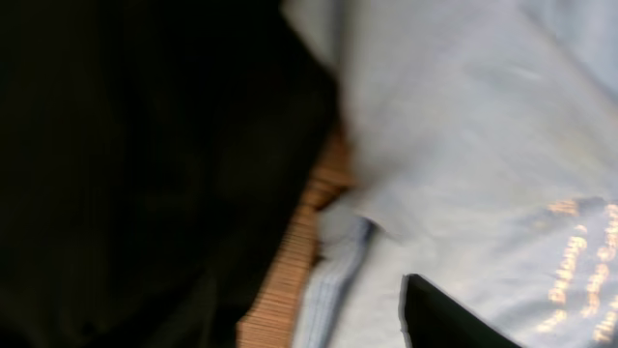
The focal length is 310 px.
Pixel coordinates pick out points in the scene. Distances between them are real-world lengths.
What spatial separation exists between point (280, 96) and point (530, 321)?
0.20m

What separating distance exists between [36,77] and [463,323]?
0.504ft

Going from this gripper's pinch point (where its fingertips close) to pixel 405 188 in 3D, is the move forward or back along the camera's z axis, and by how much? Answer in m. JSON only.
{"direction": "forward", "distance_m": 0.031}

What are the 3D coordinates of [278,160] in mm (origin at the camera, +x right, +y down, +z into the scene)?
(-14, -6, 138)

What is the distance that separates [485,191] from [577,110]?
4.5 centimetres

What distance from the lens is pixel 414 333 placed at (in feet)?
0.28

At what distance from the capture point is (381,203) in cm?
12.9

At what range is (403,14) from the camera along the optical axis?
8.9cm

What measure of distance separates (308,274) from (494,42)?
0.460 ft

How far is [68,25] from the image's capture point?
4.19 inches

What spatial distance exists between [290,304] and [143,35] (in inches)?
6.04

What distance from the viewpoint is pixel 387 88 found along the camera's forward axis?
10.0 centimetres

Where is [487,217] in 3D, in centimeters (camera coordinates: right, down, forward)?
(8.4, 2.1, 14.9)

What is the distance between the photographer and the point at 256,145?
132mm

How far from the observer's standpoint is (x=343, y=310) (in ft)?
0.61

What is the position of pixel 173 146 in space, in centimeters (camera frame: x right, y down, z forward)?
(-5.7, -1.2, 12.9)

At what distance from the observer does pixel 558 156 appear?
5.15 inches

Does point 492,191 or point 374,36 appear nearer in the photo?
point 374,36

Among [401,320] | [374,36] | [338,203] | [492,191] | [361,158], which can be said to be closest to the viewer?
[374,36]

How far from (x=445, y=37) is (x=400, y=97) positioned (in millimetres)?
22

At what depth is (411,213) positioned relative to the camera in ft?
0.44

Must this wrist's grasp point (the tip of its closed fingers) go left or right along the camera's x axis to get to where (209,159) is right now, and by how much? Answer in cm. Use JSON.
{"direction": "left", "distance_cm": 4.2}

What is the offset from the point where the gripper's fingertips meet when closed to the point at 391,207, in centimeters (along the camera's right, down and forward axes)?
(3.5, -2.0, 3.6)

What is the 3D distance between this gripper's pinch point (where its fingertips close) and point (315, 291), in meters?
0.09

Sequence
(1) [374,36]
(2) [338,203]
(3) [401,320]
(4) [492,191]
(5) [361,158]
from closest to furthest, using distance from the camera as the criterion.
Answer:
1. (1) [374,36]
2. (5) [361,158]
3. (4) [492,191]
4. (2) [338,203]
5. (3) [401,320]

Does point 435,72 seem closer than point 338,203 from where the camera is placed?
Yes
